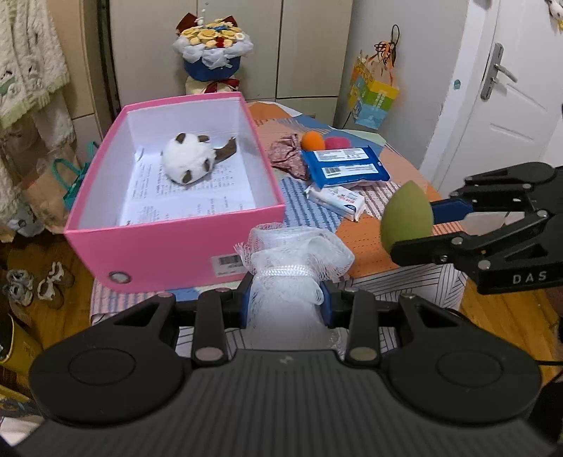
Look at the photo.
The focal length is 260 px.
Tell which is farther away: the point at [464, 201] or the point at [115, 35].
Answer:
the point at [115, 35]
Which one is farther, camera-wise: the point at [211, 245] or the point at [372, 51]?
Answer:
the point at [372, 51]
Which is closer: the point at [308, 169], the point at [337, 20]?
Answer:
the point at [308, 169]
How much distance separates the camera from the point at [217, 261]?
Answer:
24.4 centimetres
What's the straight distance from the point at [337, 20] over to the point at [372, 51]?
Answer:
23.8 centimetres
